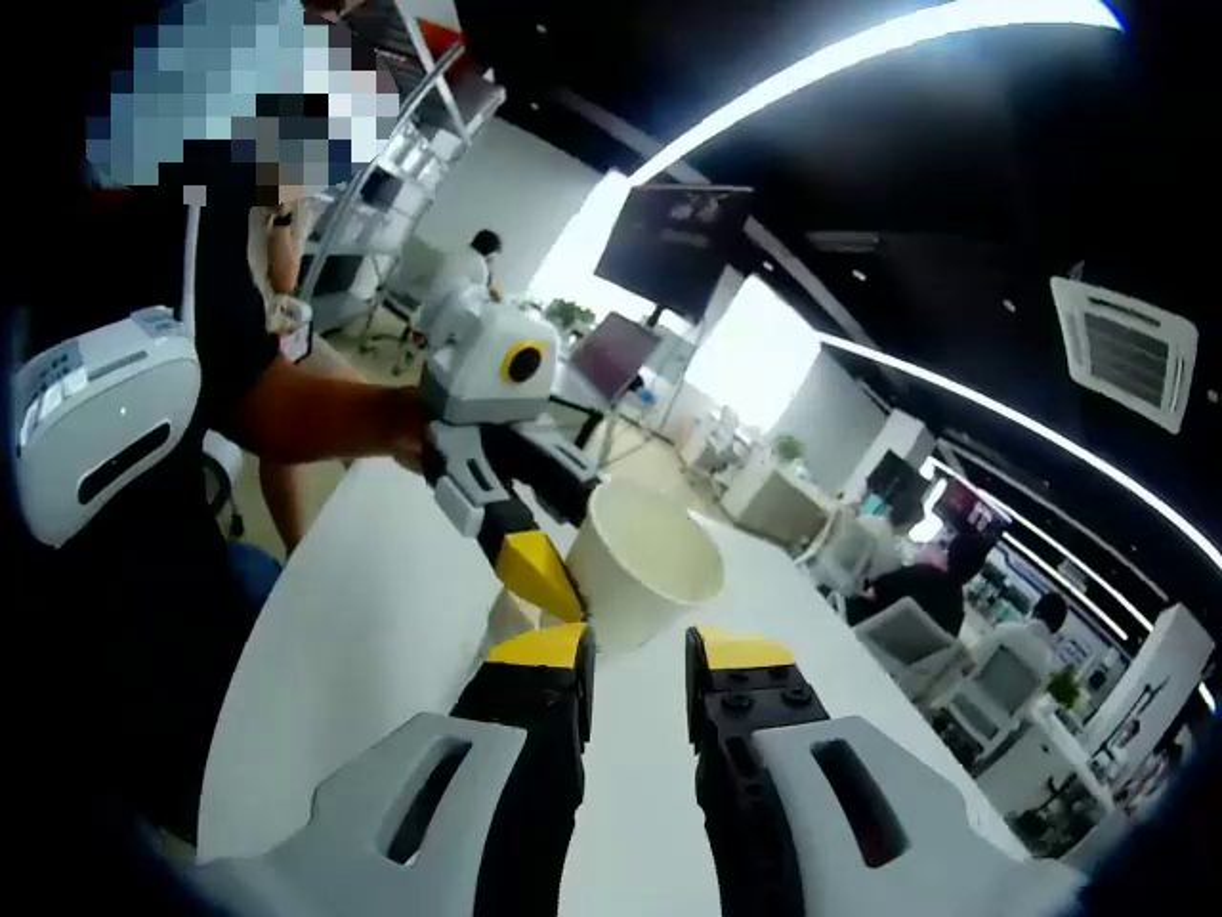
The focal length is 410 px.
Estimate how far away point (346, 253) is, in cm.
182.9
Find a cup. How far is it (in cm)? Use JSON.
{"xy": [646, 564], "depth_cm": 20.9}
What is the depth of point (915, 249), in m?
2.278
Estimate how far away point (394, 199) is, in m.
2.461
